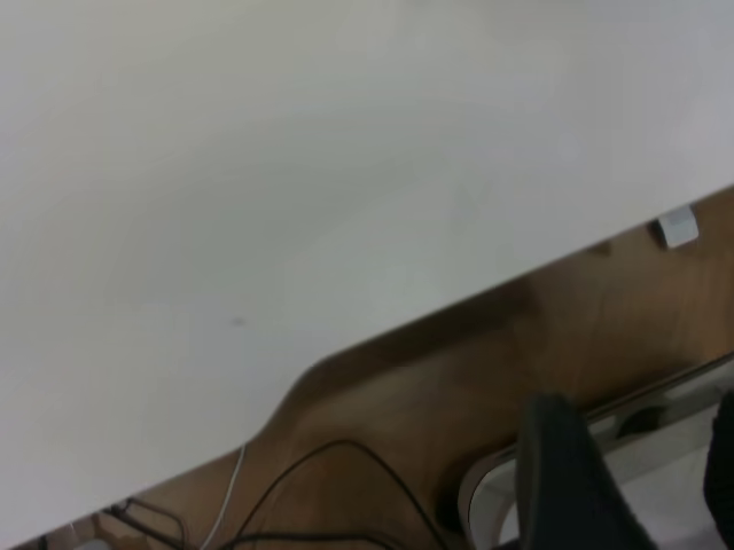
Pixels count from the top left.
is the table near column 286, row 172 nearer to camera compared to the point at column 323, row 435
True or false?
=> True.
